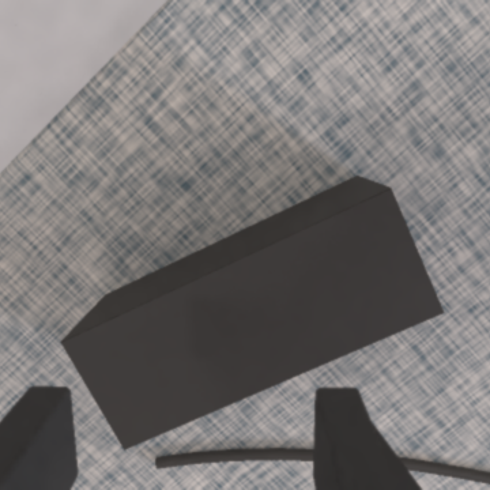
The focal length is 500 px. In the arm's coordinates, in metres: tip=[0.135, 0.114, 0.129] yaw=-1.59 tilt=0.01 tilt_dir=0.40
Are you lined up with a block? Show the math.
Block: at (253, 311)
Going straight down, the gripper lands at: (218, 310)
Gap right in the image: about 0.010 m
Gap up in the image: about 0.000 m
Image right, in the arm's axes = (cos(yaw), sin(yaw)) = (cos(-1.59), sin(-1.59)) = (-0.019, -1.000)
Image up, in the arm's axes = (-sin(yaw), cos(yaw)) = (1.000, -0.019)
Move = gap right * image right + gap up * image up = 0.010 * (-0.019, -1.000) + 0.000 * (1.000, -0.019) = (0.000, -0.010) m
New position = tip + move = (0.135, 0.114) + (0.000, -0.010) = (0.135, 0.104) m
Distance to move = sqrt(0.000^2 + (-0.010)^2) = 0.010 m
Lined up (within 0.02 m)? 0.010 < 0.02, so yes
